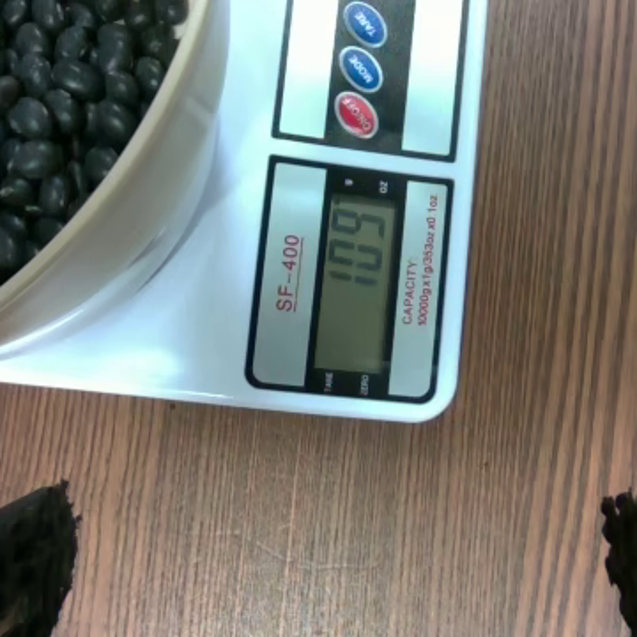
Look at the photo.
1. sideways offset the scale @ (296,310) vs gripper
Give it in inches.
0.6 inches left
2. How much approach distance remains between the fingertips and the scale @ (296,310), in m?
~0.078 meters
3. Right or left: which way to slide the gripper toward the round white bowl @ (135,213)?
Left
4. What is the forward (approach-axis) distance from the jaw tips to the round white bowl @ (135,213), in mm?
~25 millimeters
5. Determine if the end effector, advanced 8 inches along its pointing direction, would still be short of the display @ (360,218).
No
